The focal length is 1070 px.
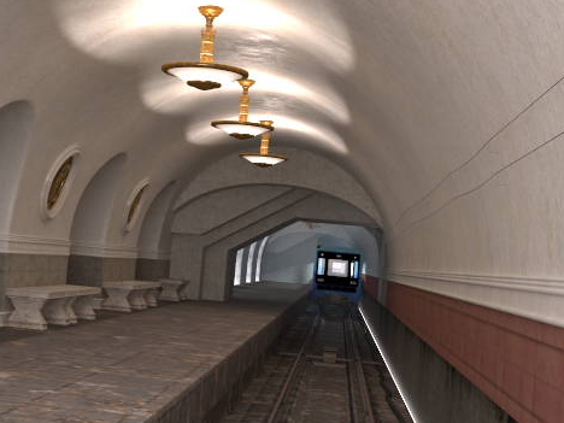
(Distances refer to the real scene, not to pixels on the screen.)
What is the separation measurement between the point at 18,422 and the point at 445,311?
21.2ft

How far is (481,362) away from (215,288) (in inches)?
794

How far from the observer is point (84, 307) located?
55.8 ft

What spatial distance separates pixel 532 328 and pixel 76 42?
712 cm

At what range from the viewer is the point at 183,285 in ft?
90.3

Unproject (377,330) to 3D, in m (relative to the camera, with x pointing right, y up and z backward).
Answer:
(2.87, -3.62, -33.31)

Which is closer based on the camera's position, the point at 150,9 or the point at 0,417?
the point at 0,417

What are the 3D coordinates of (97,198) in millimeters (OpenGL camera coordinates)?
(-3483, 244, -19930)

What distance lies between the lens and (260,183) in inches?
1050

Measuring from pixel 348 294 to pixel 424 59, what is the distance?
3983cm

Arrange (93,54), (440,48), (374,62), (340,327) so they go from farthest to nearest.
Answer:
1. (340,327)
2. (93,54)
3. (374,62)
4. (440,48)

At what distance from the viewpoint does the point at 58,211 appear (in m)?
16.0

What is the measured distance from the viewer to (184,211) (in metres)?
27.5

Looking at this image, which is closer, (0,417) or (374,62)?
(0,417)

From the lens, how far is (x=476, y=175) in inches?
357

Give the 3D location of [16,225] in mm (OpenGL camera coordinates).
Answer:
(-3619, -205, -14321)

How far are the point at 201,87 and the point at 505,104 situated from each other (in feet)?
18.5

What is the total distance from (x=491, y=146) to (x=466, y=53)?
84cm

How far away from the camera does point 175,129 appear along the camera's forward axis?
19997 mm

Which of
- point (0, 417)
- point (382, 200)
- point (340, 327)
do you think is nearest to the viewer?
point (0, 417)

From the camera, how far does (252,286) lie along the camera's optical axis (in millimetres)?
47991

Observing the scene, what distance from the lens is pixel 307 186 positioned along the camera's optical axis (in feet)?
86.7

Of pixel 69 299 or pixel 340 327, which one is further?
pixel 340 327
